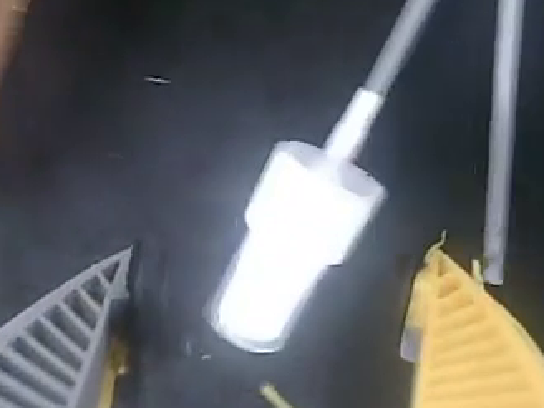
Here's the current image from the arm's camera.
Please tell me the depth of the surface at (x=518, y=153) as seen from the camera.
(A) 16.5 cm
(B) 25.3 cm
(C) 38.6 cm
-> A
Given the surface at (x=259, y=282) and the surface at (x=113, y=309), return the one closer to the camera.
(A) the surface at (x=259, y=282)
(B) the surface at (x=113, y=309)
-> B
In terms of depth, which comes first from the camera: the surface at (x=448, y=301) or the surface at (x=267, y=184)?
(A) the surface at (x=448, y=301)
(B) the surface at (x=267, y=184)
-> A
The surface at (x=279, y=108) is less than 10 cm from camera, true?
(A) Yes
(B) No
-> B
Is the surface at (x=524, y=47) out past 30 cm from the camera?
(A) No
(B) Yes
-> A
